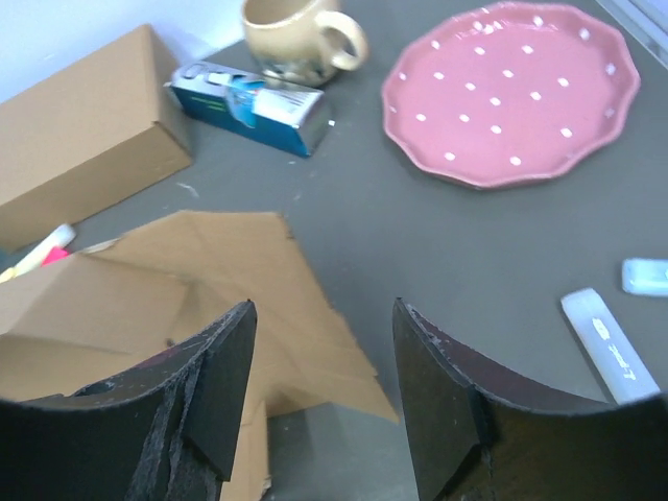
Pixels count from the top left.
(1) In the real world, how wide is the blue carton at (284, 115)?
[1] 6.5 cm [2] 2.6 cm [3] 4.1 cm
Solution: [1]
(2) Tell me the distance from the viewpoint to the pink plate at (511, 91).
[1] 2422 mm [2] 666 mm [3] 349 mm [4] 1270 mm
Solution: [3]
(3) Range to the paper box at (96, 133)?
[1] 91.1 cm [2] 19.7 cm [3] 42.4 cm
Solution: [3]
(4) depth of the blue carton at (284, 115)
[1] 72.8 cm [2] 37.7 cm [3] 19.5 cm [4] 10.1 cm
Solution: [2]
